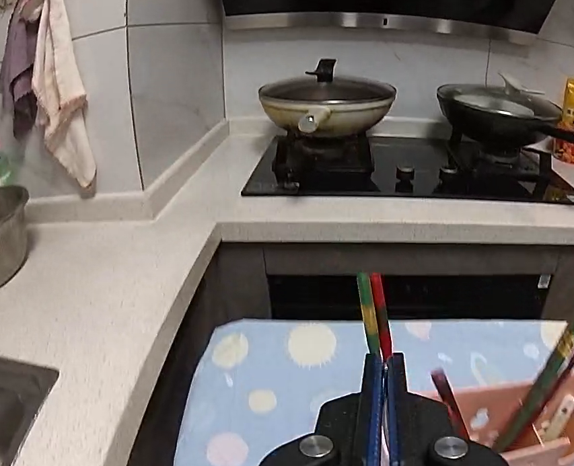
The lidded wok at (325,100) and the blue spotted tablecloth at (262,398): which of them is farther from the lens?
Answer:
Probably the lidded wok.
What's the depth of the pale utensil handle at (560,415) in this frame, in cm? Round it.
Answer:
Roughly 28 cm.
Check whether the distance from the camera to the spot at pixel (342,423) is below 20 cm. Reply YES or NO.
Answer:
YES
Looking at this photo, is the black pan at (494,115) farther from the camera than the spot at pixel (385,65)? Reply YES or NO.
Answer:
NO
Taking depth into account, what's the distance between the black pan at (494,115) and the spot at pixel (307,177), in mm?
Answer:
Around 431 mm.
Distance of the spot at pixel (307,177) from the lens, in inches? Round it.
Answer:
Estimated at 35 in.
